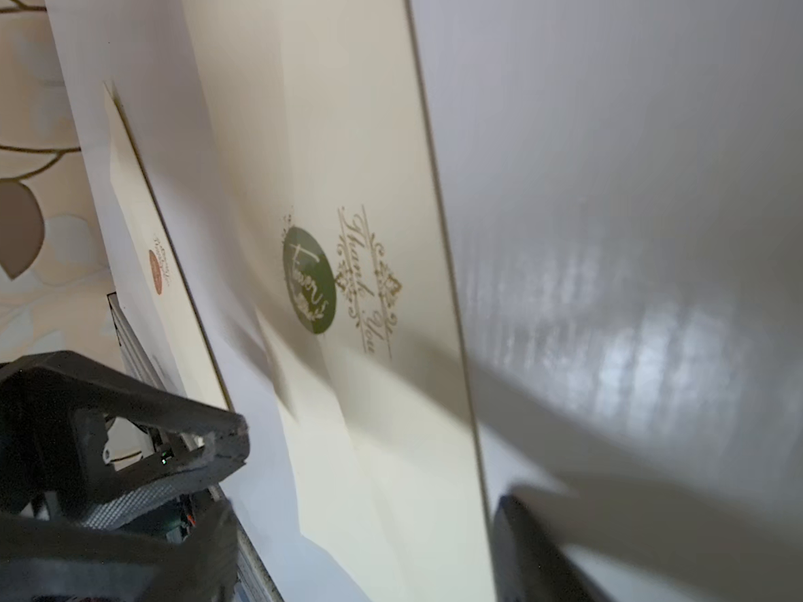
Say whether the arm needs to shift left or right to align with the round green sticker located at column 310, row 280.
That's left.

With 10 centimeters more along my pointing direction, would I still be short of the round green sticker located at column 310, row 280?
no

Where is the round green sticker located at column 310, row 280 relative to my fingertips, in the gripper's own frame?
Move the gripper 1.6 centimeters to the left, 2.3 centimeters up and 6.0 centimeters forward.

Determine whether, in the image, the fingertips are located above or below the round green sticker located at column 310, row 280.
In the image, the fingertips are below the round green sticker located at column 310, row 280.

